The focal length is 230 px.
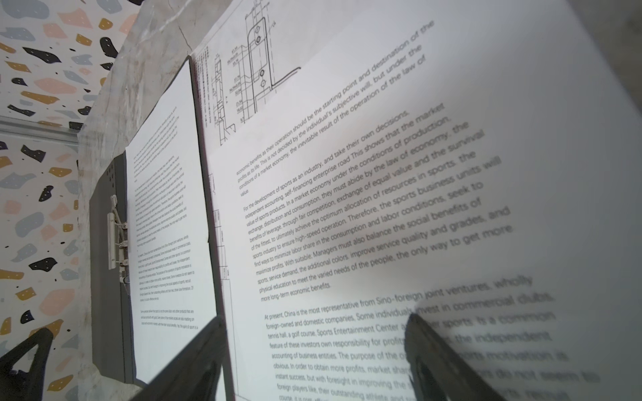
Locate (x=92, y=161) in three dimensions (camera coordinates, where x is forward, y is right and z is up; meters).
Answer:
(0.497, -0.496, 0.077)

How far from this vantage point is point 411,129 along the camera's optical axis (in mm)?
99

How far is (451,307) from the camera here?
0.088 m

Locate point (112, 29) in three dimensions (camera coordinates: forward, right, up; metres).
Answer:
(0.391, -0.354, 0.275)

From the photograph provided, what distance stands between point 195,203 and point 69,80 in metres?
0.544

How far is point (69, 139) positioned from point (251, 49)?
78.9 centimetres

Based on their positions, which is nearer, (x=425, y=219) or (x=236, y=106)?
(x=425, y=219)

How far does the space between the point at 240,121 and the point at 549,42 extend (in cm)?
16.7

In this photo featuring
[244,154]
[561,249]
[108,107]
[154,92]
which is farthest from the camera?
[108,107]

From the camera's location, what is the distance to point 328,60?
126mm

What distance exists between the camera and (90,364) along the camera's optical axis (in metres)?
0.457

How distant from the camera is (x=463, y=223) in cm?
8.7

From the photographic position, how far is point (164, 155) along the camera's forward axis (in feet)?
0.835

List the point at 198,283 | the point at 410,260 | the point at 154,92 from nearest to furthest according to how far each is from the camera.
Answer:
1. the point at 410,260
2. the point at 198,283
3. the point at 154,92

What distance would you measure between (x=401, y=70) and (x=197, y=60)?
204 millimetres

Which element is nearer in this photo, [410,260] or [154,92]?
[410,260]

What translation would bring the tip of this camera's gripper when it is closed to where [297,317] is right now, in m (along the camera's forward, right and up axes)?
(0.040, -0.010, -0.016)

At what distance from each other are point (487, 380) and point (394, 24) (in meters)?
0.142

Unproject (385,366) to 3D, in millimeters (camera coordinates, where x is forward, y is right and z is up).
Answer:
(103, 32, -72)

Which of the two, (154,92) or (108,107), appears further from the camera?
(108,107)

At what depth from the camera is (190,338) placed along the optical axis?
0.680ft

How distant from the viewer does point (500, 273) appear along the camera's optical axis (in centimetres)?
8.0

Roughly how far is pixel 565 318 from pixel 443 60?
9.5cm

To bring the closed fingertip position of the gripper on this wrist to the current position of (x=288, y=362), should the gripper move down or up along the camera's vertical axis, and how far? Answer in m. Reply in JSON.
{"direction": "down", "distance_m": 0.044}

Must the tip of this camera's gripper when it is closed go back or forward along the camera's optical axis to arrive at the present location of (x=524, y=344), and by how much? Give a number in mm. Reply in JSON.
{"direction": "back", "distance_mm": 19}

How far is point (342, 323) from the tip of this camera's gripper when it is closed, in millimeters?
28

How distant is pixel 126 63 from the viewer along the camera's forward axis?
363 mm
